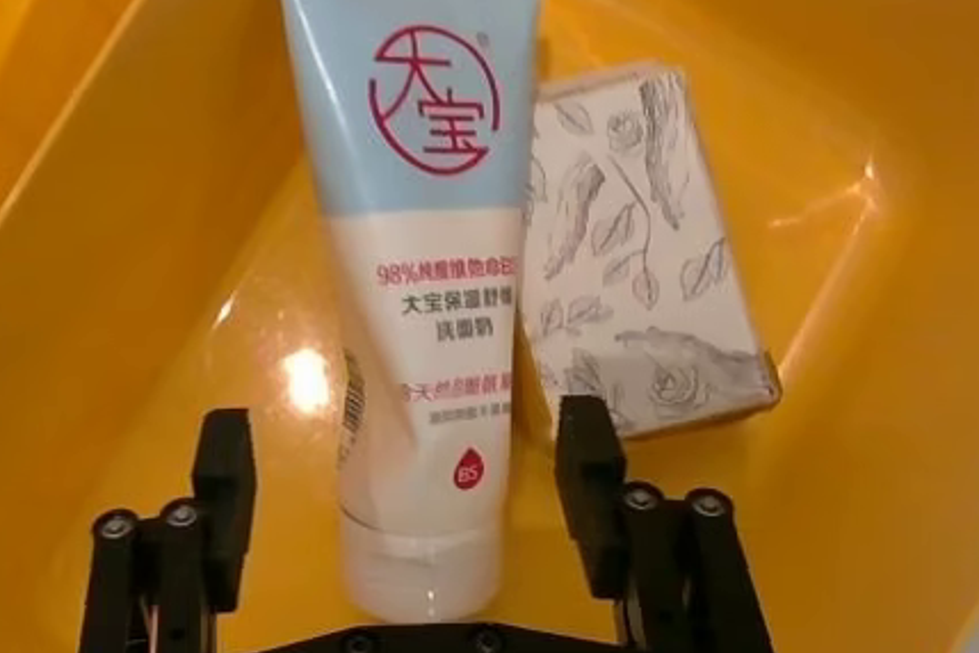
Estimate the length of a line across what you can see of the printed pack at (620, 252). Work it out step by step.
True span ≈ 9.1 cm
Edges: (570, 83), (673, 427)
Apparent span = √((673 - 570)² + (427 - 83)²) = 359 px
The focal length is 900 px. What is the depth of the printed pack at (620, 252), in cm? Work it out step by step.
Depth = focal length · true span / apparent span = 900 · 9.1 / 359 = 22.8 cm
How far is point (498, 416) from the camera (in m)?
0.21
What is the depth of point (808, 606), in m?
0.22
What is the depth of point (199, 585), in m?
0.14
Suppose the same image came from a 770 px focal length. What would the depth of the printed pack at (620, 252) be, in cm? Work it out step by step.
Depth = focal length · true span / apparent span = 770 · 9.1 / 359 = 19.5 cm
